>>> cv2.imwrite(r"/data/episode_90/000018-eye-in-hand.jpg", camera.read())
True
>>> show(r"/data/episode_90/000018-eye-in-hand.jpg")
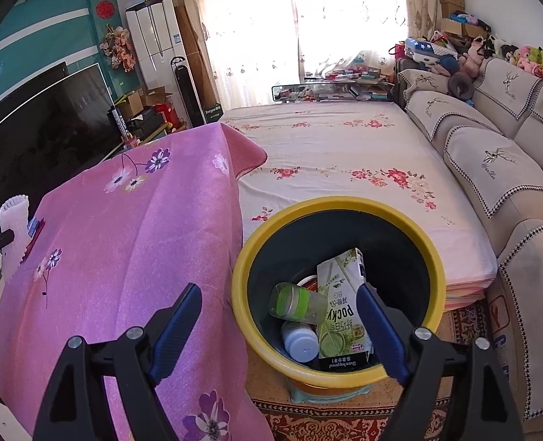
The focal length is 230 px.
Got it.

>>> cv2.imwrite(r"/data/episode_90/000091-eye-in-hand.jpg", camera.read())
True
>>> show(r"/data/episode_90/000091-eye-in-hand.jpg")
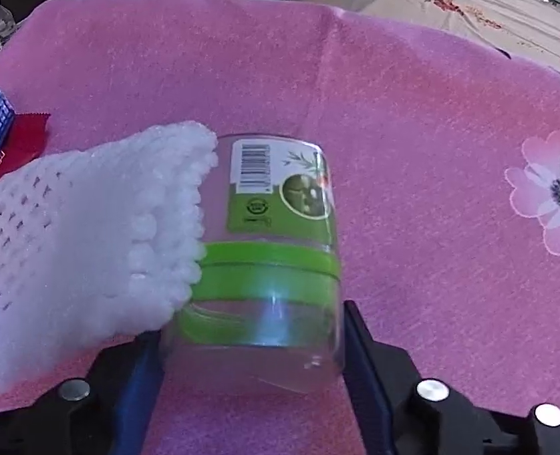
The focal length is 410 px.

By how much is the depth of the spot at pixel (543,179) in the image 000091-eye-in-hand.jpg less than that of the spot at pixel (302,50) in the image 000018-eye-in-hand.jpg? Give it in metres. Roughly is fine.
1.88 metres
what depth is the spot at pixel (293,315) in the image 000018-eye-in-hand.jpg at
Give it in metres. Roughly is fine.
0.28 metres
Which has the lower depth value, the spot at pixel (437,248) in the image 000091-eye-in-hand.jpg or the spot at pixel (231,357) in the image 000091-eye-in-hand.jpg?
the spot at pixel (231,357) in the image 000091-eye-in-hand.jpg
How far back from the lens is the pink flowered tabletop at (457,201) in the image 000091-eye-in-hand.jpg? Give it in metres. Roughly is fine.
0.17 metres
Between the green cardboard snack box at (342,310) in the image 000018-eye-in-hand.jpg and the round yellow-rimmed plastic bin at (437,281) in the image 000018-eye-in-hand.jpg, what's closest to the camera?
the round yellow-rimmed plastic bin
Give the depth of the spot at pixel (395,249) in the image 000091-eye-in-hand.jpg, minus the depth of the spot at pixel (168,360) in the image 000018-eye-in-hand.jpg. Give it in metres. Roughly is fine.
0.09 metres
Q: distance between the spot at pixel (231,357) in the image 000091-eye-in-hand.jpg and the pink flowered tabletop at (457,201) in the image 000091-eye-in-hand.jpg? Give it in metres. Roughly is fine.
0.12 metres
